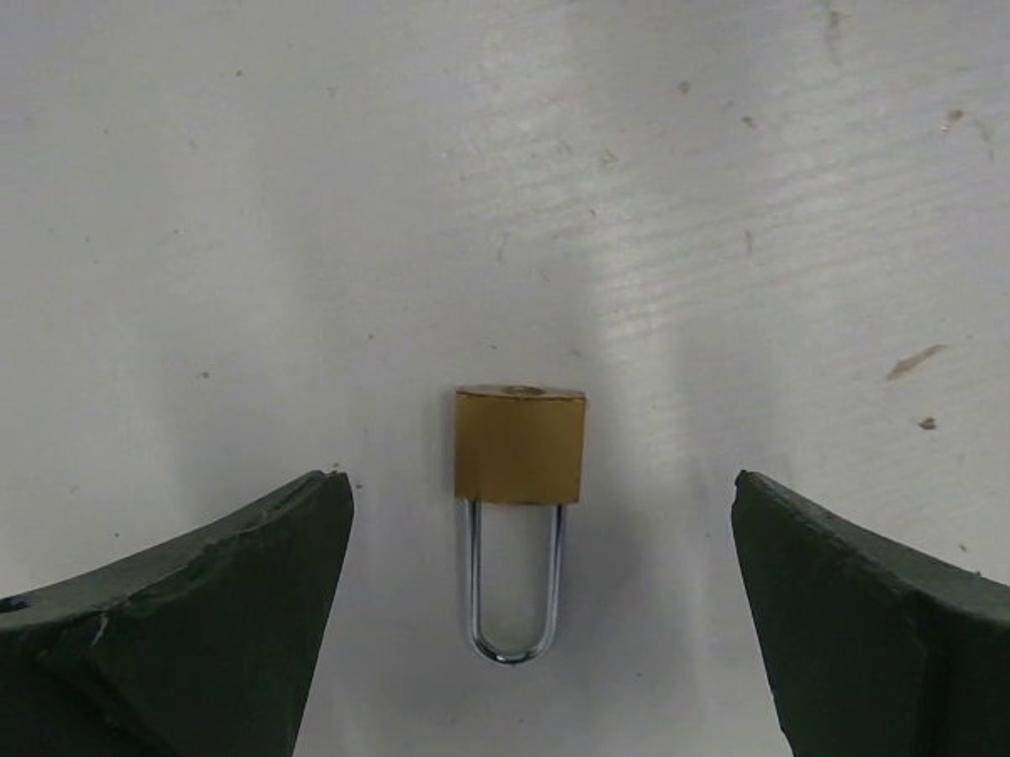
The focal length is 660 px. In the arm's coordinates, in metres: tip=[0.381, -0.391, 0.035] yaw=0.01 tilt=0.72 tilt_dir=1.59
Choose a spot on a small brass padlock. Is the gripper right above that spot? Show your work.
Small brass padlock: at (520, 435)
Where the gripper would land: (538, 486)
Error right in the picture: about -0.004 m
Error up in the picture: about 0.012 m
Picture right, in the arm's axes = (cos(yaw), sin(yaw)) = (cos(0.01), sin(0.01)) = (1.000, 0.010)
Picture up, in the arm's axes = (-sin(yaw), cos(yaw)) = (-0.010, 1.000)
Move = error right * picture right + error up * picture up = -0.004 * (1.000, 0.010) + 0.012 * (-0.010, 1.000) = (-0.004, 0.012) m
Target = tip + move = (0.381, -0.391) + (-0.004, 0.012) = (0.377, -0.379) m
Length of the move = sqrt((-0.004)^2 + 0.012^2) = 0.013 m
Lined up (within 0.02 m)? 0.013 < 0.02, so yes
